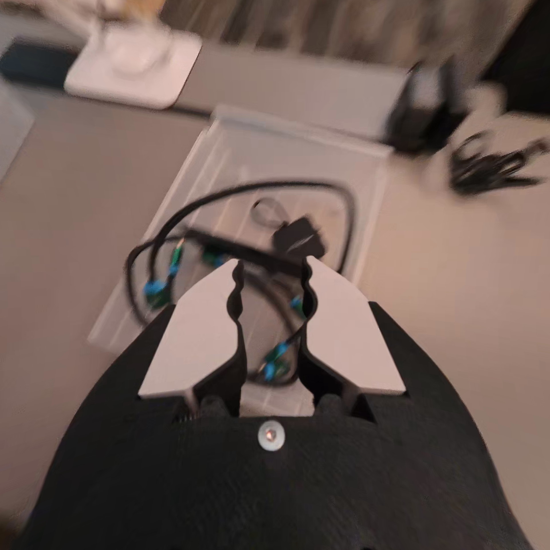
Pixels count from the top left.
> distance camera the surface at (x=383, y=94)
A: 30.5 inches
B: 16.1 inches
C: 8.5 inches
B: 16.1 inches
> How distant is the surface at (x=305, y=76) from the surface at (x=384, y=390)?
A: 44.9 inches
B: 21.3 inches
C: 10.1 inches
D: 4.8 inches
B: 21.3 inches
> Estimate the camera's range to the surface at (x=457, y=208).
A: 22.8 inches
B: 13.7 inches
B: 13.7 inches
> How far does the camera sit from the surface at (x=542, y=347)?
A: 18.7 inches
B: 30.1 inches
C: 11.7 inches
C: 11.7 inches
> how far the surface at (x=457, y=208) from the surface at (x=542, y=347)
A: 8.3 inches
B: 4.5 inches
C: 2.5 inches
A: 8.3 inches
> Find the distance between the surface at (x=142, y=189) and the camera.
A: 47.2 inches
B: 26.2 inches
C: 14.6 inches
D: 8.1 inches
C: 14.6 inches
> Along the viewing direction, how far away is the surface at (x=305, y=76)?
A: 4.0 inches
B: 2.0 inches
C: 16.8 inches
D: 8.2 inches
C: 16.8 inches
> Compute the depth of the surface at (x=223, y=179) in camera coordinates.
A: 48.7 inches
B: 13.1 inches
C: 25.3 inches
B: 13.1 inches
